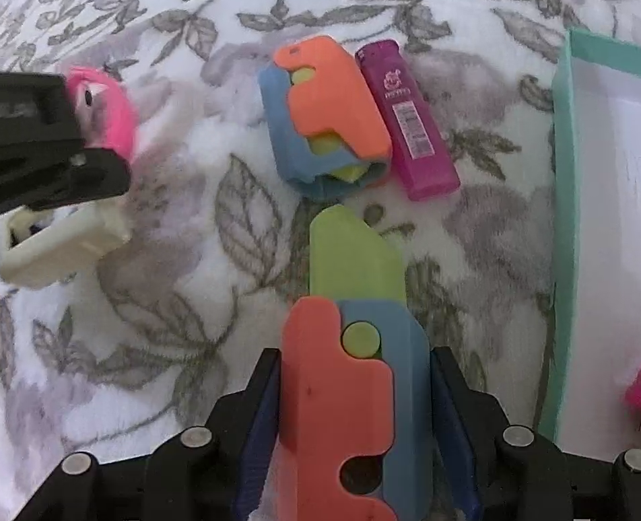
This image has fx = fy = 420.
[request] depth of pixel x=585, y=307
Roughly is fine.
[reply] 12 centimetres
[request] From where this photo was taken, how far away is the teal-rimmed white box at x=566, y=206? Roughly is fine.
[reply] 11 centimetres
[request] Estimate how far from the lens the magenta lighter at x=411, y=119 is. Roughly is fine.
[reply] 15 centimetres
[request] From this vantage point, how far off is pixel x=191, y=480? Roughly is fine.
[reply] 7 centimetres
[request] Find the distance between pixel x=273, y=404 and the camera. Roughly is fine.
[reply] 10 centimetres
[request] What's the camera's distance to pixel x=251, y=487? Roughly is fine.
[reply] 8 centimetres
